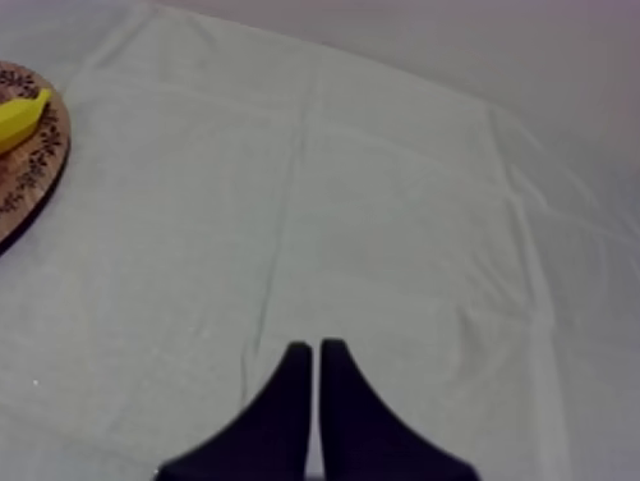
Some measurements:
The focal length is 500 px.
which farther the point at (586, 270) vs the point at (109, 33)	The point at (109, 33)
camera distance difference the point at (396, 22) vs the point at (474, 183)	0.094 m
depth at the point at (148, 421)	0.244 m
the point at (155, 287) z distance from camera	0.306 m
